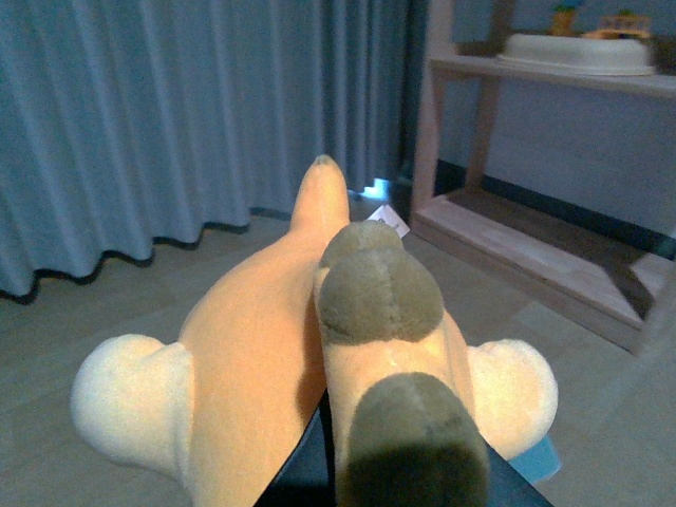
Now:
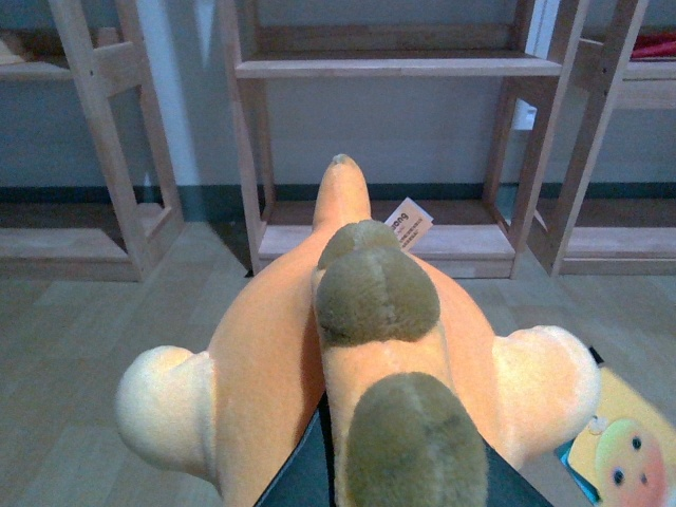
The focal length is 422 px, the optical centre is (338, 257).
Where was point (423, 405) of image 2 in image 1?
on the gripper
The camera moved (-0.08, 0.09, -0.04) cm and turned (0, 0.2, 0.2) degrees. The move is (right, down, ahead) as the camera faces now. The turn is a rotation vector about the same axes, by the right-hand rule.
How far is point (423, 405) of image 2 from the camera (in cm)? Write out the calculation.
In image 1: it moves with the camera, so can't triangulate
Depth ≈ 6.4 cm
